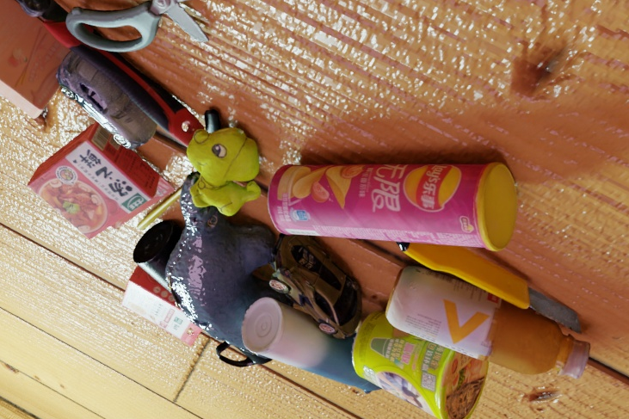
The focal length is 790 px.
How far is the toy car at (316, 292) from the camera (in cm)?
87.6
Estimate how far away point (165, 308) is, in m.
1.144
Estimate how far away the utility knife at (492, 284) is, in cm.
73.9
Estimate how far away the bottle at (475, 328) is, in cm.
78.4
